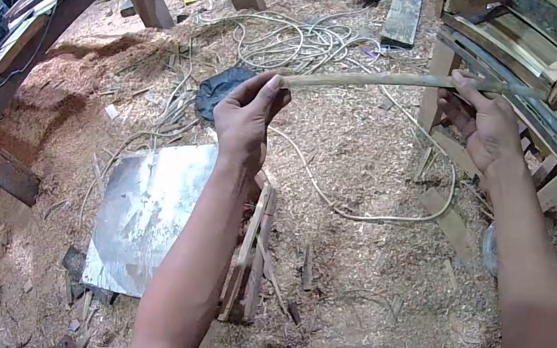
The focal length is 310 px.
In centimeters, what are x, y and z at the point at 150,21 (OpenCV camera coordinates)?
(-59.5, -74.0, 124.5)

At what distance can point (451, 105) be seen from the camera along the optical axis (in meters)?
0.35

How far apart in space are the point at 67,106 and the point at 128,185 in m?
0.81

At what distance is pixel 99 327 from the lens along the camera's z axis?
0.68 metres

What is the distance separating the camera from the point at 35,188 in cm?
92.9

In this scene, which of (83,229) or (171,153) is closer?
(171,153)

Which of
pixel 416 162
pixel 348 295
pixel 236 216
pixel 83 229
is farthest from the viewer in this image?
pixel 83 229

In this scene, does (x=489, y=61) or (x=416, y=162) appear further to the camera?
(x=416, y=162)

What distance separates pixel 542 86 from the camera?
38.5 cm

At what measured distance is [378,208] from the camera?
0.71 m

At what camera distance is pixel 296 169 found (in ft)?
2.63

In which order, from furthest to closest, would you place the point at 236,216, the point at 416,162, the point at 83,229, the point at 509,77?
1. the point at 83,229
2. the point at 416,162
3. the point at 509,77
4. the point at 236,216

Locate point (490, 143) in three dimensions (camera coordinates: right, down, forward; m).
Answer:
(0.243, -0.045, 0.299)

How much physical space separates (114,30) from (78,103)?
33.24 inches

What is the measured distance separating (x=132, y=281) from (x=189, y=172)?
0.23 m

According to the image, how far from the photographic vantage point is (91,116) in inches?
43.11

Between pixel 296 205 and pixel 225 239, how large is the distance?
1.307 feet

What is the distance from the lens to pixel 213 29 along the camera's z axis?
1.21m

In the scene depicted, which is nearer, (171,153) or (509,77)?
(509,77)

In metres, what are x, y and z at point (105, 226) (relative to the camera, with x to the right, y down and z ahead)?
(-0.373, 0.098, 0.585)

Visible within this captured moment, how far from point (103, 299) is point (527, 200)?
3.140 feet

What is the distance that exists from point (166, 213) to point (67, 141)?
816 millimetres

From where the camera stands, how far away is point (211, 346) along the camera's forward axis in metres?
0.61
